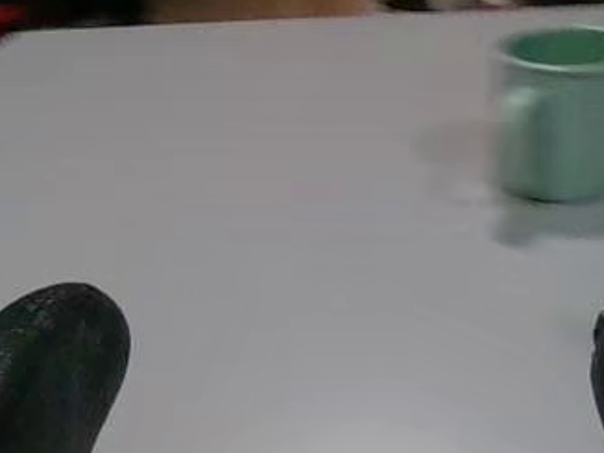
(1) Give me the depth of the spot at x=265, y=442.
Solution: The camera is 11.7 inches from the spot at x=265, y=442.
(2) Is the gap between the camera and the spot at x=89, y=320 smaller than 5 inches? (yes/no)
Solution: Yes.
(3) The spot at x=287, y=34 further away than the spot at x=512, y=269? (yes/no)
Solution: Yes.
